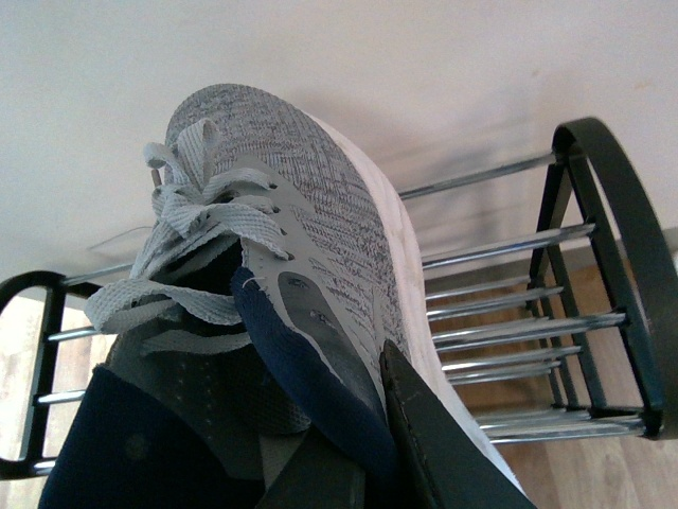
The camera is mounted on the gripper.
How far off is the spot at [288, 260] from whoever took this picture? Roughly 0.094 m.
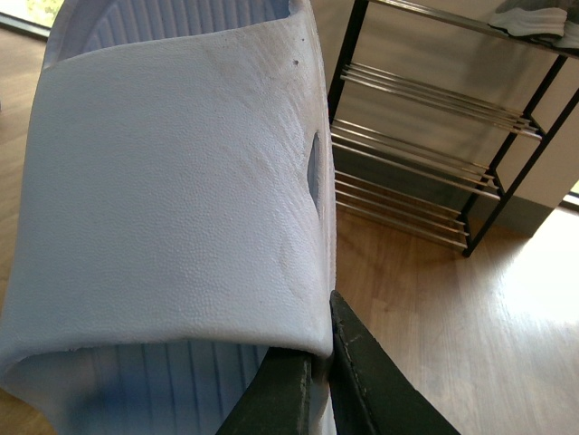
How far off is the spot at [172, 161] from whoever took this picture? Roughly 0.072 m.
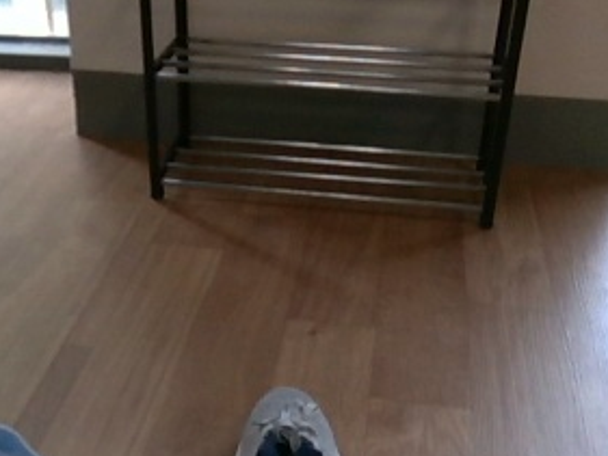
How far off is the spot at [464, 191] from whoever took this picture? Roughly 1.397 m.
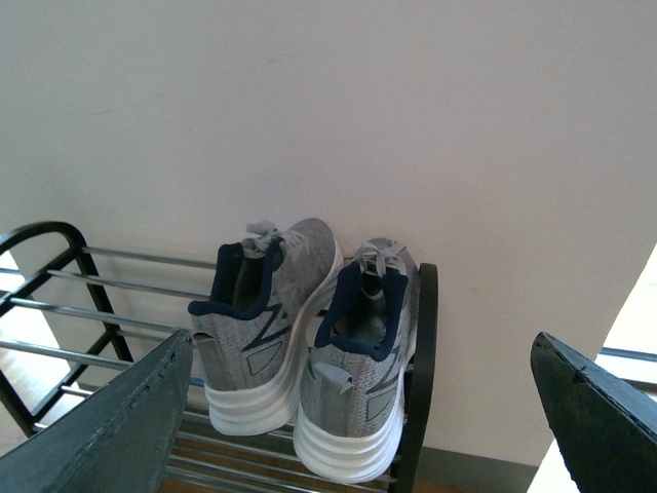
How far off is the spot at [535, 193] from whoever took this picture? Roughly 0.465 m.
